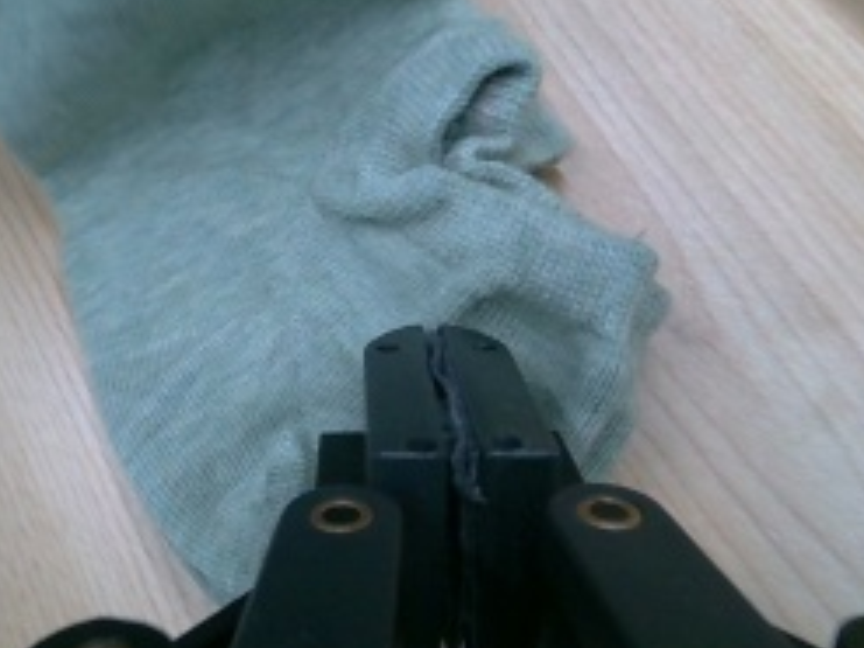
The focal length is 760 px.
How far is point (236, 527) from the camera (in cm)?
9.8
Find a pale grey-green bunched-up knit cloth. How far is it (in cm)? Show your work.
Location: (246, 82)
Endpoints: (66, 272), (535, 70)
Apparent span = √((535 − 66)² + (272 − 70)²) = 511 px
Actual span ≈ 7.9 cm
Depth = focal length × actual span / apparent span = 760 × 7.9 / 511 = 11.7 cm
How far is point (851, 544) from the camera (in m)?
0.10
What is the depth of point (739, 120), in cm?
12.2
